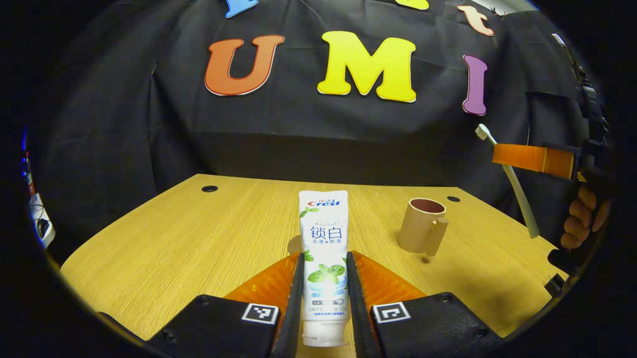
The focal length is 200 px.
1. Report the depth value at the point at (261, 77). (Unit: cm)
55.3 centimeters
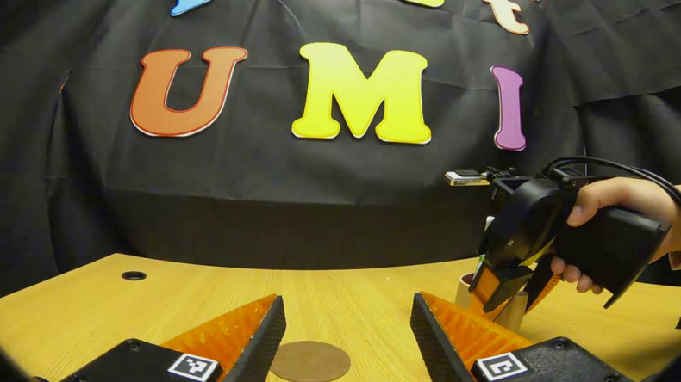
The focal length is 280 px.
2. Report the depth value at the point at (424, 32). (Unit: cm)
66.8 centimeters
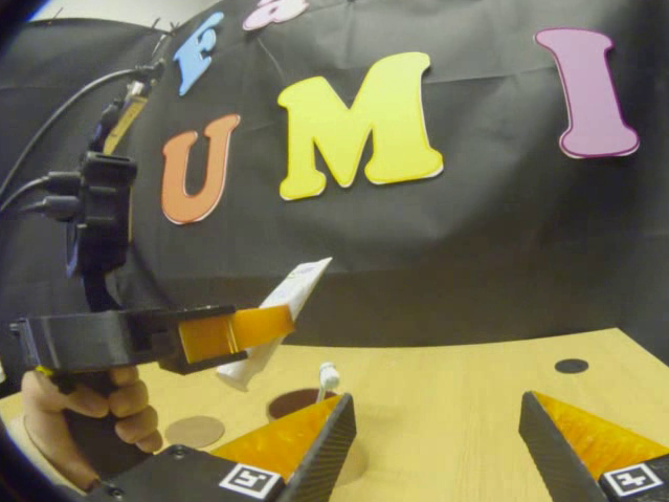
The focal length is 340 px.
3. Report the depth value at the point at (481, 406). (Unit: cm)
36.3 centimeters
